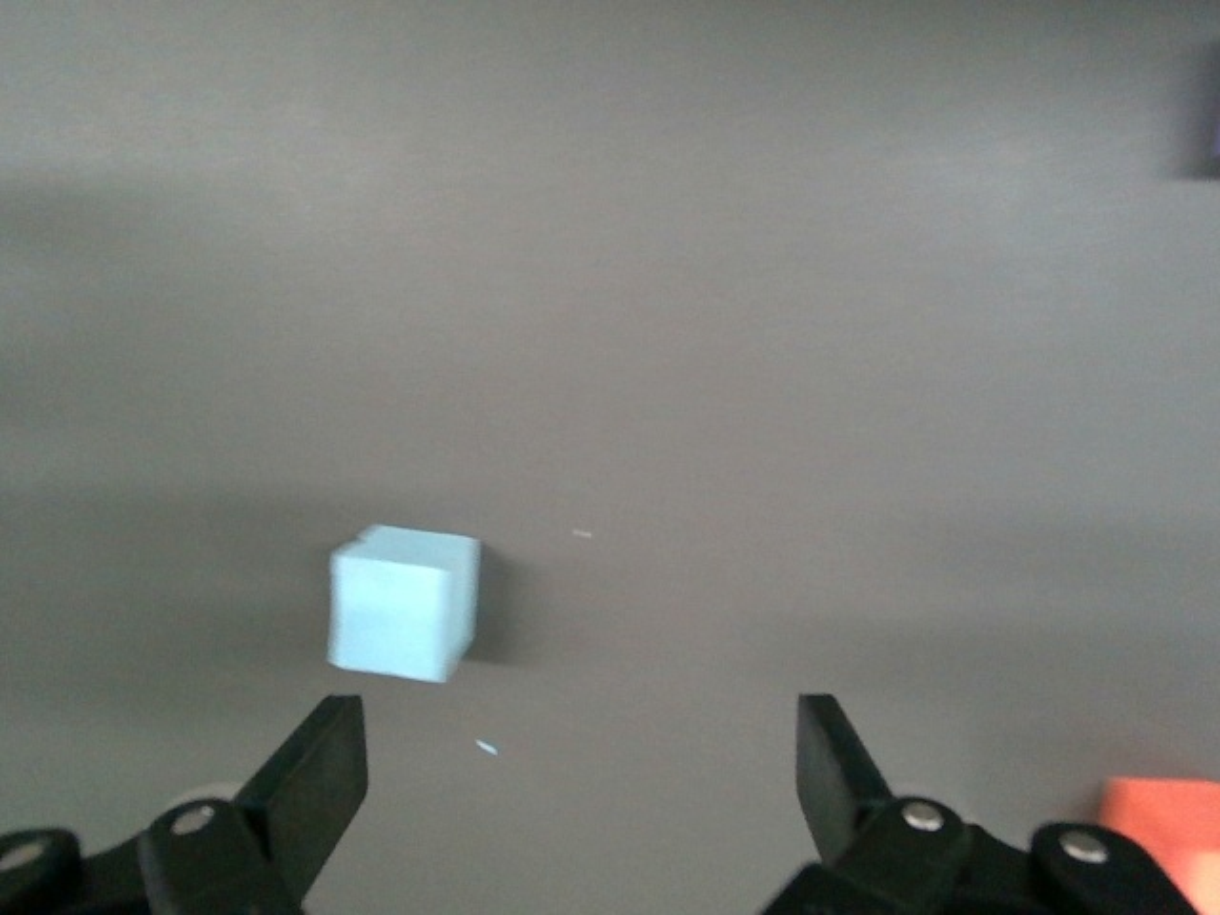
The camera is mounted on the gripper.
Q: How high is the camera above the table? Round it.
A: 41 centimetres
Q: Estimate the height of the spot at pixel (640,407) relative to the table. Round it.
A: 0 centimetres
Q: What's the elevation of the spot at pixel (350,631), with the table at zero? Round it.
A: 6 centimetres
